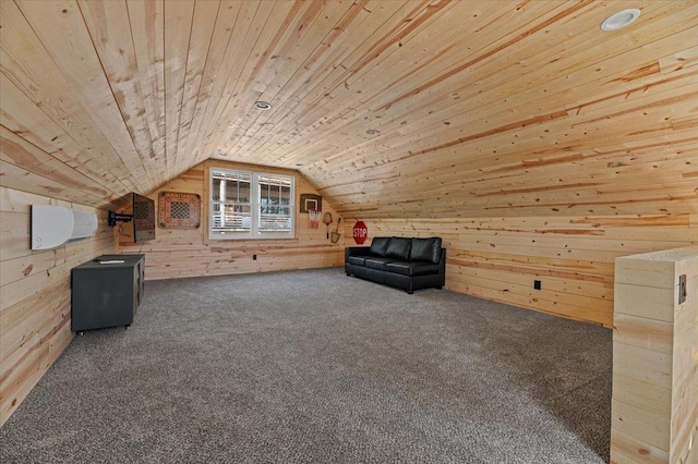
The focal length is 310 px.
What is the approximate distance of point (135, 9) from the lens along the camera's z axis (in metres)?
0.91

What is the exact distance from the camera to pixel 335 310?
3.87m

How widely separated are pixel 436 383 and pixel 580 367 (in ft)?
4.02

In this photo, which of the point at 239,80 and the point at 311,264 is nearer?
the point at 239,80

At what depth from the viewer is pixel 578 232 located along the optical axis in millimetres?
3762

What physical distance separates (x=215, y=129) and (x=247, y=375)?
2.68m

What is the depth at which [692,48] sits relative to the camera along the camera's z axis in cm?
178

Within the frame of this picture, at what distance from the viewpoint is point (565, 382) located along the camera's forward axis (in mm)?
2160

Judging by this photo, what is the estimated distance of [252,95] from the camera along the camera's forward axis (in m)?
2.78

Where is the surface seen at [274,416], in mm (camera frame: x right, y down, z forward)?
(-413, 1022, 1721)

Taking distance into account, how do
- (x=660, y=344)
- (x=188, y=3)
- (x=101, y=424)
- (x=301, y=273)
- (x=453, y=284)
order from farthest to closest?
1. (x=301, y=273)
2. (x=453, y=284)
3. (x=101, y=424)
4. (x=660, y=344)
5. (x=188, y=3)

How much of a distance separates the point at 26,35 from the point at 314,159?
483 centimetres

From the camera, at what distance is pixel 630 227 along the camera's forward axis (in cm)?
334

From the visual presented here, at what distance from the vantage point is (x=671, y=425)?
1.33m

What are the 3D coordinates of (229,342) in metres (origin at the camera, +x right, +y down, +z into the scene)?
(-1.07, 0.99, 2.79)

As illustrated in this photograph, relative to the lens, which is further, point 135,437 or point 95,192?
point 95,192

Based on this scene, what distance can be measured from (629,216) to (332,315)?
3.43 meters

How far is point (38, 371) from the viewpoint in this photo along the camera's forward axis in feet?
6.68

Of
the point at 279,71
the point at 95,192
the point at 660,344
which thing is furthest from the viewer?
the point at 95,192

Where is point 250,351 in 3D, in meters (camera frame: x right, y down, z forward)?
(-0.83, 1.00, 2.61)

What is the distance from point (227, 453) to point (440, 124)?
318 centimetres

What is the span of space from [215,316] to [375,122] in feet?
9.39

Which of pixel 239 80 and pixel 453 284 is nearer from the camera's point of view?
pixel 239 80
